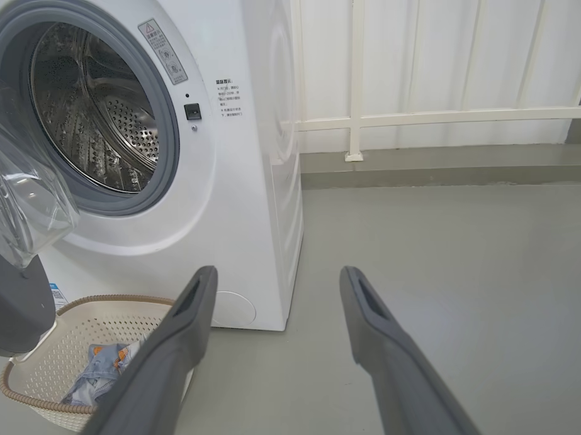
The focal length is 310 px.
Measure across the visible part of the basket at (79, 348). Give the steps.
Actual size: about 22.6 cm
Edges: (34, 410), (119, 295)
Size in the image = sqrt((119 - 34)^2 + (410 - 295)^2) = 143 px
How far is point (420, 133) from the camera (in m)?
1.210
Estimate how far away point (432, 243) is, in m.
0.818
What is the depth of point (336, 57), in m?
1.049
